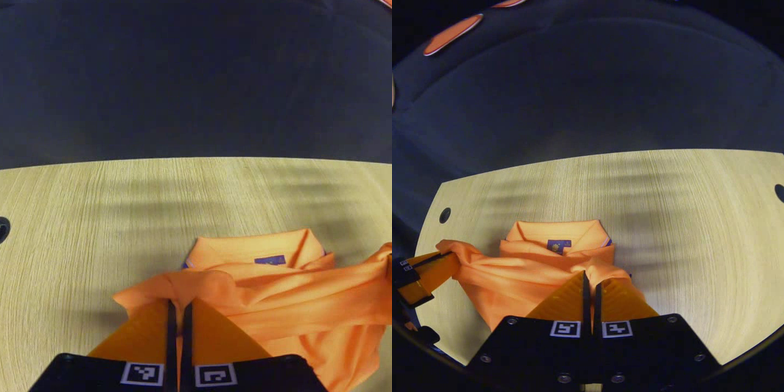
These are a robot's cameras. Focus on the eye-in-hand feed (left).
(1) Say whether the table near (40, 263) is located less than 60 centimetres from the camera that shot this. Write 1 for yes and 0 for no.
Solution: 1
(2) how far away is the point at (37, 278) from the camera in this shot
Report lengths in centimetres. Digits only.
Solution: 27.8
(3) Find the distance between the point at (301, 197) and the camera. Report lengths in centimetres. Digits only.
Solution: 44.8
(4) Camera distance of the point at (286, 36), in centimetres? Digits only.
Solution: 29.2
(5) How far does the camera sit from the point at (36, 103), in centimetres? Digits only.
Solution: 33.2
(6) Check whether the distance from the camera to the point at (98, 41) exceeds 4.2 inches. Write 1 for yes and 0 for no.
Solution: 1
